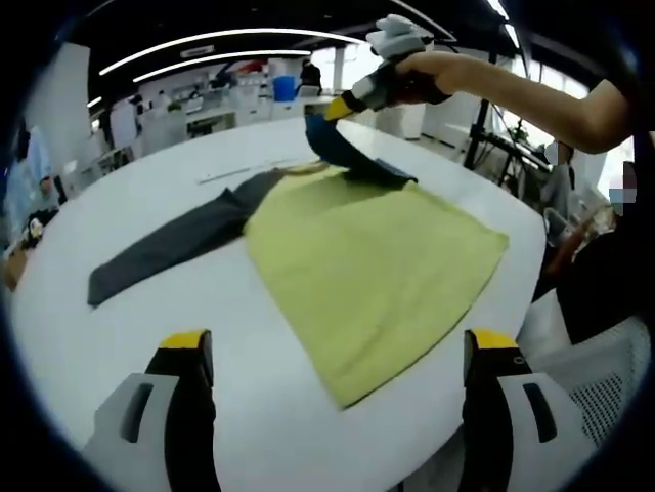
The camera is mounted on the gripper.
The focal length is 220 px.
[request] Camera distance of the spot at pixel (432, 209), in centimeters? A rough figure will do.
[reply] 36 cm.
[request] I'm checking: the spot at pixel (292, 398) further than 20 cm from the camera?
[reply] Nope.
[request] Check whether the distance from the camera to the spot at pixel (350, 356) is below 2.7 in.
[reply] Nope.
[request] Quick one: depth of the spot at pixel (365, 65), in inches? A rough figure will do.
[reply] 161 in.
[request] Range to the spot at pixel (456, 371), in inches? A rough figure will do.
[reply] 6 in.
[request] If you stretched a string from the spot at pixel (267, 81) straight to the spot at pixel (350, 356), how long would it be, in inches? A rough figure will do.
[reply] 256 in.
